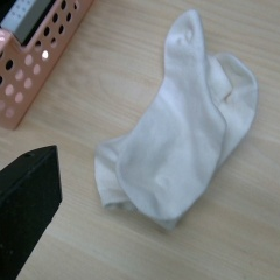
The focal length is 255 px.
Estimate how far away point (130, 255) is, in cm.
20.7
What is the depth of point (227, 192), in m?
0.217
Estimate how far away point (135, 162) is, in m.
0.225
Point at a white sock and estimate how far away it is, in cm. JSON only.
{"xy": [183, 125], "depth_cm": 23.2}
